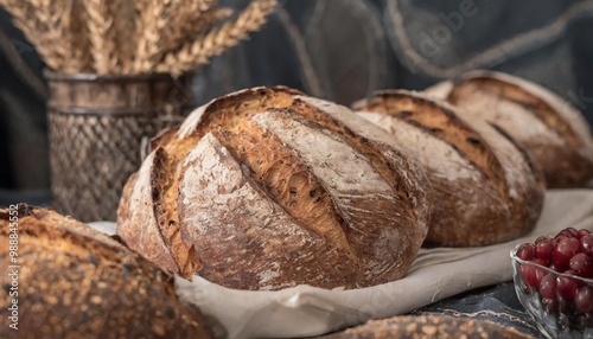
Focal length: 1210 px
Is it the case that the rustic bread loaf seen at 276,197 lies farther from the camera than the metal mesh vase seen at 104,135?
no
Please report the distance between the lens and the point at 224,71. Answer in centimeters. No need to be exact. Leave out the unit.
146
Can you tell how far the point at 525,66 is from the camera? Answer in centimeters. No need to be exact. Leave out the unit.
150
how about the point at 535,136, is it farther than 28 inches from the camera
yes
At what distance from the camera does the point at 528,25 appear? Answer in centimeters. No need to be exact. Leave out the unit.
148
